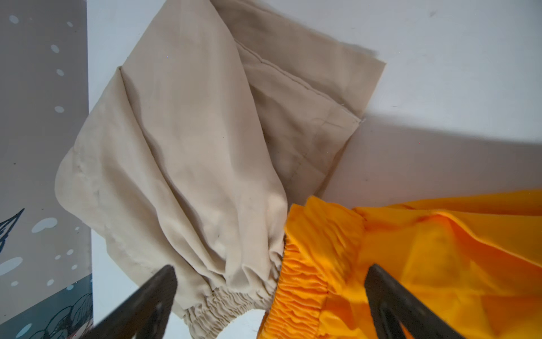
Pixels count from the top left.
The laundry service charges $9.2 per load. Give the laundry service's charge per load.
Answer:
$9.2 per load
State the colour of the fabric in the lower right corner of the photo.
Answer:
The fabric there is bright orange.
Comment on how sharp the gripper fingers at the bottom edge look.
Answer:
The gripper fingers look dark and blurry.
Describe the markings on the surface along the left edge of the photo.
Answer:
It has pale rounded spots scattered over it, along with some darker line-like designs.
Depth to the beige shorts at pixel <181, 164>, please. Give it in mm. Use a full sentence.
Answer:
Seen from the camera, the beige shorts at pixel <181, 164> lie at a depth of 160 mm.
